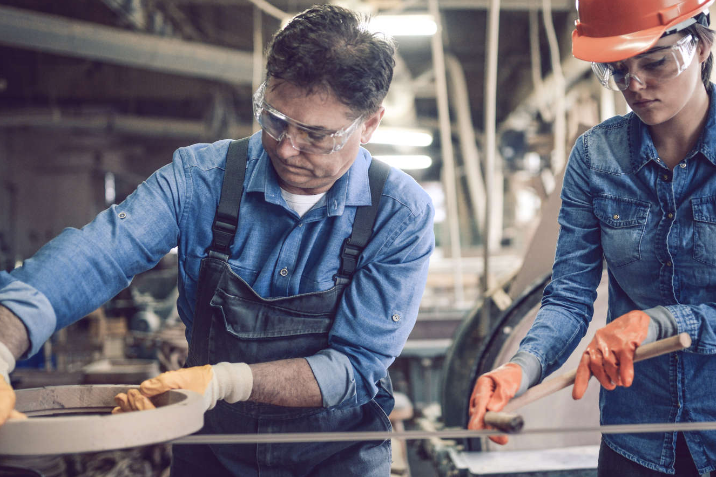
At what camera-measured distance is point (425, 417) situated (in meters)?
4.38

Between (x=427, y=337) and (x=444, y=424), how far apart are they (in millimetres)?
2147

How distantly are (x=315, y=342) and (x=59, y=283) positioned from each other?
1.76 feet

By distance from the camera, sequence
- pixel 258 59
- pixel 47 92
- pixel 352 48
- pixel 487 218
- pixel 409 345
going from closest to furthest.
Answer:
pixel 352 48 < pixel 487 218 < pixel 409 345 < pixel 258 59 < pixel 47 92

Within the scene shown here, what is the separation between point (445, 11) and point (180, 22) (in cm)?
366

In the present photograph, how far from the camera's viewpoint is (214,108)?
39.3ft

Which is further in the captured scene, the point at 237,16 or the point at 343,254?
the point at 237,16

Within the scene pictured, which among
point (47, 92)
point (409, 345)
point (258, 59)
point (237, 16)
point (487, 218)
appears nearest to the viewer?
point (487, 218)

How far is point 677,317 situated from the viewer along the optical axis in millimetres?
1330

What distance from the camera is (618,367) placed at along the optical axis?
1.35m

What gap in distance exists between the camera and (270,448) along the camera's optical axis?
1.54 meters

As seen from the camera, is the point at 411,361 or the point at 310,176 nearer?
the point at 310,176

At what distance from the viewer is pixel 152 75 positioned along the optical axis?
13.2 meters

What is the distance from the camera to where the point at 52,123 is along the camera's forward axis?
39.8 ft

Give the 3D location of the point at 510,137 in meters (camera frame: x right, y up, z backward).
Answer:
(1.61, 1.07, -7.46)

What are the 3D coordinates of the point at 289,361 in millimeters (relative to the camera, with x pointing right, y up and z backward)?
(-141, -258, -1521)

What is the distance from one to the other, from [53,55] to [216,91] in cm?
284

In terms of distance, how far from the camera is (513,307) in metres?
2.80

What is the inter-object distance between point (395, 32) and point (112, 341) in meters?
4.50

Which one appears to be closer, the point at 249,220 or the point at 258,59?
the point at 249,220

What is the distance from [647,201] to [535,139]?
217 inches

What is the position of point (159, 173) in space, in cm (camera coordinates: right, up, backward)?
(-43, 14, -159)

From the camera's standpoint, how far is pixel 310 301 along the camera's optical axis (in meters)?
1.60
